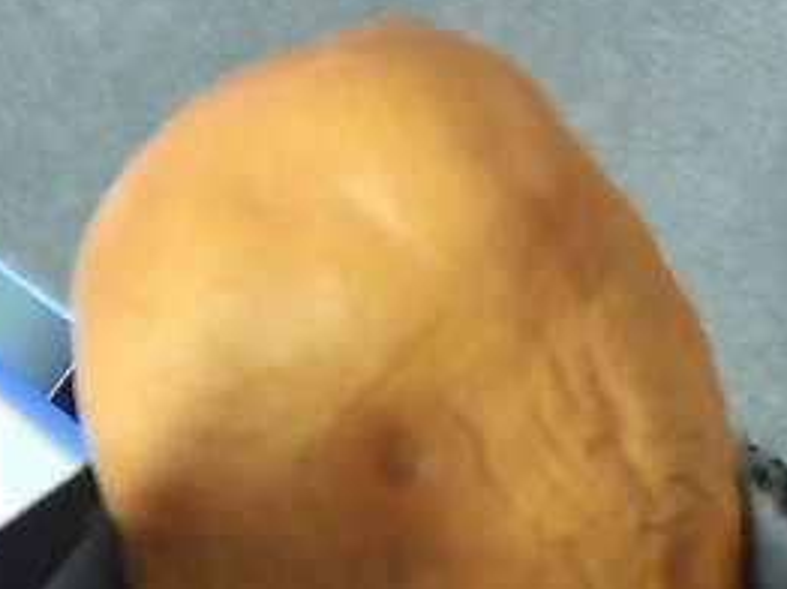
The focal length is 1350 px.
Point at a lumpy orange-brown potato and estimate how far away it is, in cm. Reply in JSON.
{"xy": [413, 446], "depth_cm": 10.1}
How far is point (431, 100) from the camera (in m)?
0.109
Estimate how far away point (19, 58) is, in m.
0.342
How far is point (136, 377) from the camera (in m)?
0.106
